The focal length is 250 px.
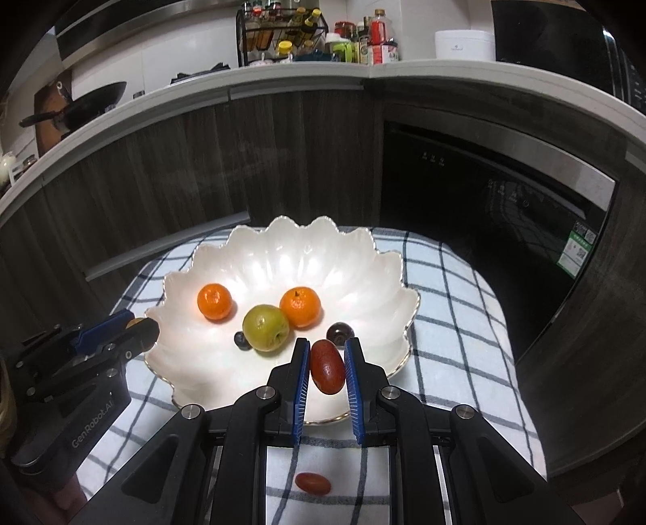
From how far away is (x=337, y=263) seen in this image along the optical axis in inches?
12.86

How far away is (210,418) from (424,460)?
62mm

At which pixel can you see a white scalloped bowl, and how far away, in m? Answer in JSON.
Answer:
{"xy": [283, 226], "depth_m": 0.346}

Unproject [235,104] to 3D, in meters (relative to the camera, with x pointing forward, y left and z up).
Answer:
(0.455, 0.213, 0.412)

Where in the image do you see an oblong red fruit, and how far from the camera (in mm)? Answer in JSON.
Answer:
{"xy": [327, 368], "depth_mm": 112}

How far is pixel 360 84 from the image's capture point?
0.522 meters

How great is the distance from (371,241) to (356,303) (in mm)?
77

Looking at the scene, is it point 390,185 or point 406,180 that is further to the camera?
point 390,185

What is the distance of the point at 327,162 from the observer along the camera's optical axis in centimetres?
64.5

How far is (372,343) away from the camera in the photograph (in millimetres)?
244

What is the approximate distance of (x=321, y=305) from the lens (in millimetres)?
305

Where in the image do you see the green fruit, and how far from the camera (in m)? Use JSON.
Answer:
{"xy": [265, 327], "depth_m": 0.230}

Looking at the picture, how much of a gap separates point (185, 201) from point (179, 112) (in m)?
0.235

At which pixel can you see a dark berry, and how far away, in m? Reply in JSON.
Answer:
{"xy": [241, 341], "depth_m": 0.250}

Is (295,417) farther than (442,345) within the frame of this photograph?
No

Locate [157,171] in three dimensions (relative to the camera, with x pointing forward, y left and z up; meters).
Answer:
(0.469, 0.415, 0.265)

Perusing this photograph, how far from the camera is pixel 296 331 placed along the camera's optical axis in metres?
0.274

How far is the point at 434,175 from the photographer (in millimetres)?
498

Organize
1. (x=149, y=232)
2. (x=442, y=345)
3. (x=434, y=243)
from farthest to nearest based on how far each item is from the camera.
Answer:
(x=149, y=232)
(x=434, y=243)
(x=442, y=345)

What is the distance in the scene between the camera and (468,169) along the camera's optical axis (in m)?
0.400

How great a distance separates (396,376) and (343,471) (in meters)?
0.108
